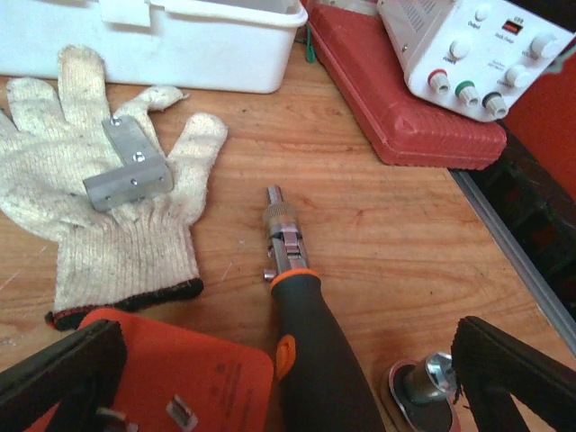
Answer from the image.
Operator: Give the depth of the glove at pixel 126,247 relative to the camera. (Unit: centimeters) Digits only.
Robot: 18.0
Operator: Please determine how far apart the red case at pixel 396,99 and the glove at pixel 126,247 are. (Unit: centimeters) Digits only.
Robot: 22.5
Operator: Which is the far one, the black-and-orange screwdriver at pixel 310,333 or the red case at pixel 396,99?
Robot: red case
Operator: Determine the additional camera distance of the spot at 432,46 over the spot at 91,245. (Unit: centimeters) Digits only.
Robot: 7.4
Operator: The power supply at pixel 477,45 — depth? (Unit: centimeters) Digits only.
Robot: 24.4
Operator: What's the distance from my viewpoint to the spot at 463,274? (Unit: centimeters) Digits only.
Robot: 22.9
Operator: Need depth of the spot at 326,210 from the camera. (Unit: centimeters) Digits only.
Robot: 24.1
